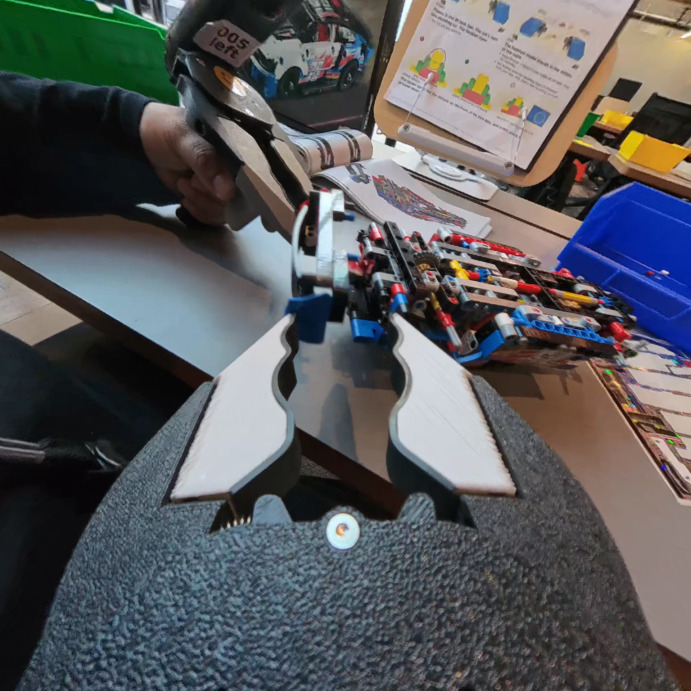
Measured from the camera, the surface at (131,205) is 29 cm away.
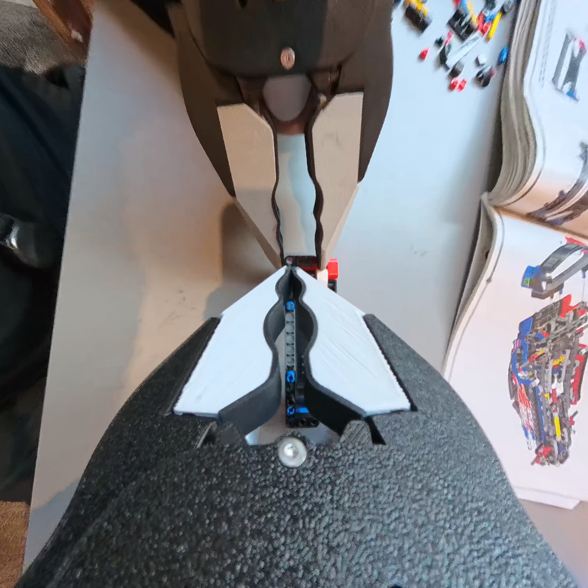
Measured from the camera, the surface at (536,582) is 4 cm away.
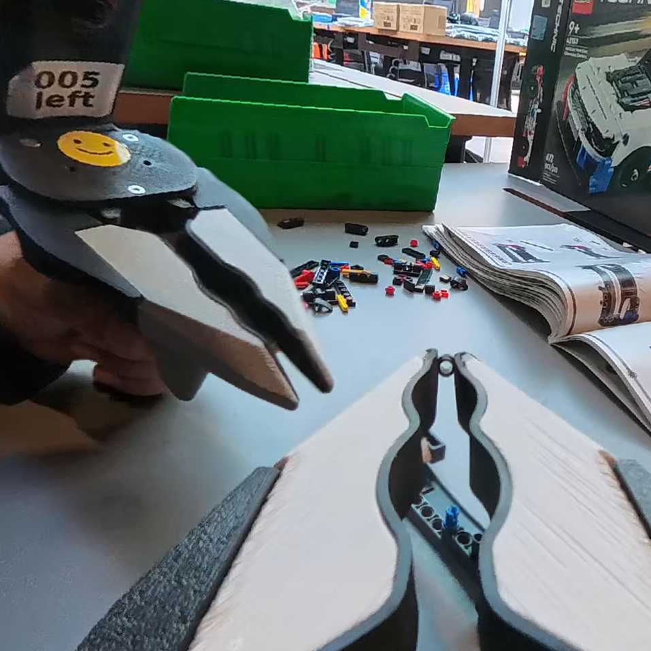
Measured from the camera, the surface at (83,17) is 24 cm away.
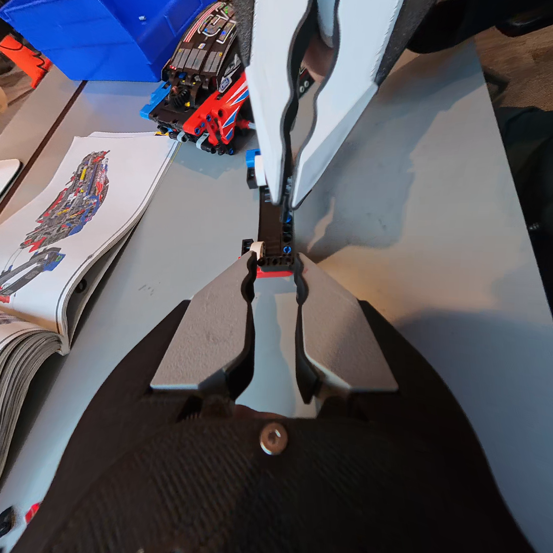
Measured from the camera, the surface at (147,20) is 47 cm away.
